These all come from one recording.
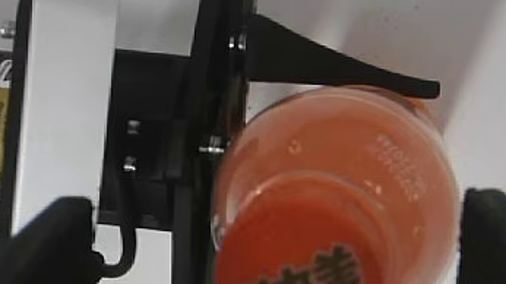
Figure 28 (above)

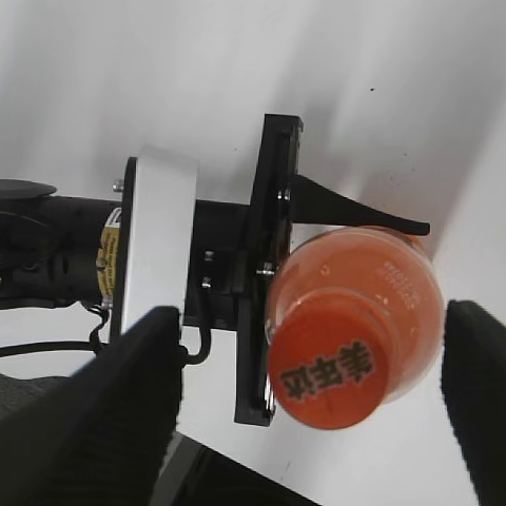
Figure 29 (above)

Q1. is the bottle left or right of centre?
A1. Right.

